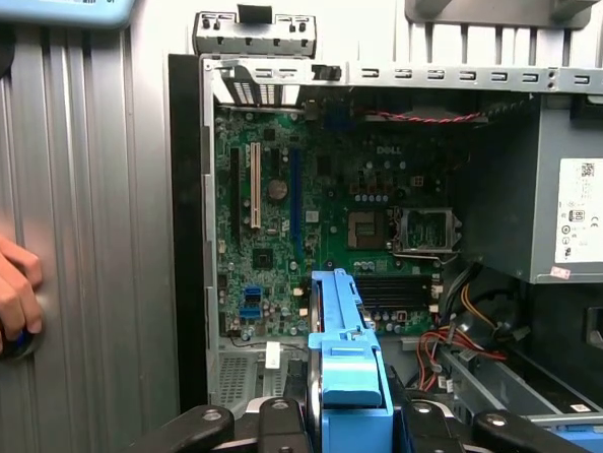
**Question:** Kindly provide the distance between the spot at pixel (110, 20) and the bracket @ (343, 366). Answer in centimetres. Reply in plain English.
**Answer:** 39.9 centimetres or so.

**Question:** Kindly provide the distance between the spot at pixel (399, 322) and the spot at pixel (529, 348). Answer in centimetres. Reply in plain English.
**Answer:** 15.8 centimetres or so.

**Question:** Kindly provide the distance between the spot at pixel (206, 43) and the spot at pixel (563, 203). Answer in centimetres. Reply in plain English.
**Answer:** 28.9 centimetres or so.

